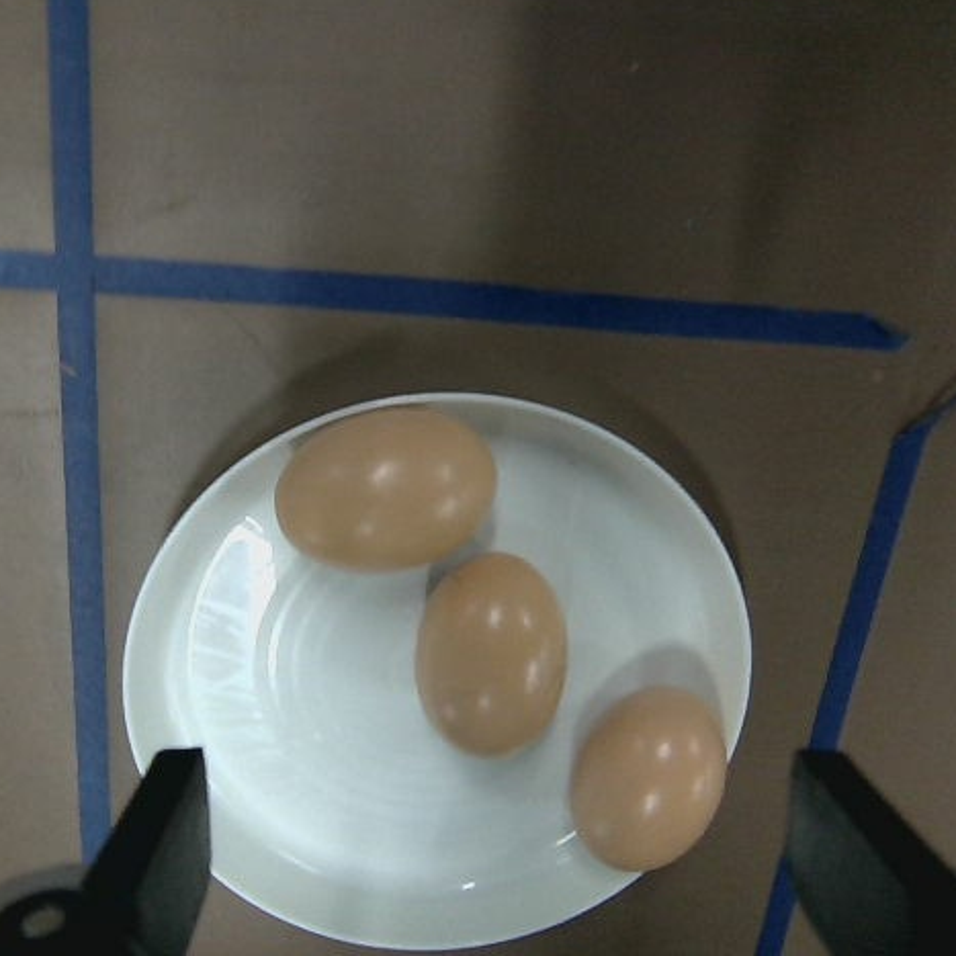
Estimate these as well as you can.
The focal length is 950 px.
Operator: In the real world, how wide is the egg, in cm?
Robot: 4.3 cm
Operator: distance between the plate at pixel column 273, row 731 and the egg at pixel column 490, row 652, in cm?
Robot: 8.2 cm
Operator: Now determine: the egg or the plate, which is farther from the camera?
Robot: The plate
